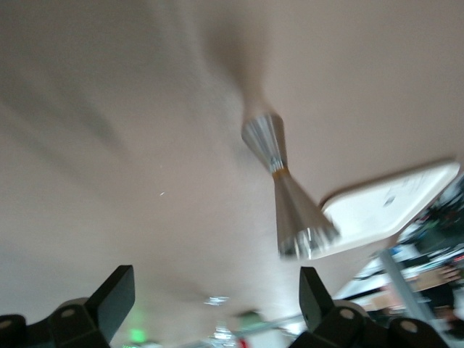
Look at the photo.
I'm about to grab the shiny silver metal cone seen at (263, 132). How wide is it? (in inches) Looks like 1.3 inches.
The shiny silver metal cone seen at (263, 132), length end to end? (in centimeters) Best guess, 4.9 centimeters.
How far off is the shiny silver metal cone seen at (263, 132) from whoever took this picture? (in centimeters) Close to 25.3 centimeters.
